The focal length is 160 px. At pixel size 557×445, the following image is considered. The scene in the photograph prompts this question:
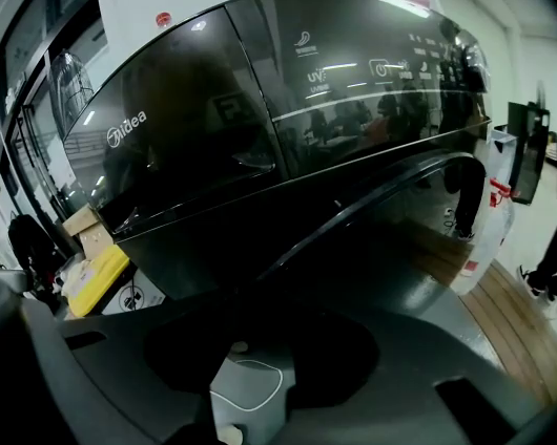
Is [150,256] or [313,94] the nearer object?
[313,94]

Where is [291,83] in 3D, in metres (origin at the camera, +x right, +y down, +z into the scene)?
(0.010, -0.083, 0.076)

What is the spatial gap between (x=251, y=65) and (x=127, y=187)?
0.439 feet

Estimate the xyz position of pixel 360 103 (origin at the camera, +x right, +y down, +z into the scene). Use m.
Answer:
(0.057, -0.078, 0.084)

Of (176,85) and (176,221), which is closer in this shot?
(176,85)

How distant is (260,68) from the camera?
69 mm

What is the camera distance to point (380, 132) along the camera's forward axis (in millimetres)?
95

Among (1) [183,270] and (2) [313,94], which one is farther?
(1) [183,270]

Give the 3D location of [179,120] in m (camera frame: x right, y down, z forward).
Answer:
(-0.064, -0.066, 0.079)

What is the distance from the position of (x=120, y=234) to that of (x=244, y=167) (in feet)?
0.518

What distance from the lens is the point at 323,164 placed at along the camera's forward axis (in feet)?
0.343

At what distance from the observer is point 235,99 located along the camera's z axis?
0.255 feet

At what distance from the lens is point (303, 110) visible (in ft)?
0.279

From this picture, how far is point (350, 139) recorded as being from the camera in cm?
9.7

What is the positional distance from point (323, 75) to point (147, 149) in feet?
0.427

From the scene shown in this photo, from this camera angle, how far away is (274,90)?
0.077m

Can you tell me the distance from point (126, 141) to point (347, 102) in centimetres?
16.1

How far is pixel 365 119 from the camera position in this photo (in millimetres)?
90

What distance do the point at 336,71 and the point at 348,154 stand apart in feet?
0.184

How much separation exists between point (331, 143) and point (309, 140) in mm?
16

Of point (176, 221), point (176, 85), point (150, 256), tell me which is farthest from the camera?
point (150, 256)

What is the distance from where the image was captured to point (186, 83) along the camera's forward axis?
0.068 m

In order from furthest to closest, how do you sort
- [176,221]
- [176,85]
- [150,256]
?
[150,256]
[176,221]
[176,85]
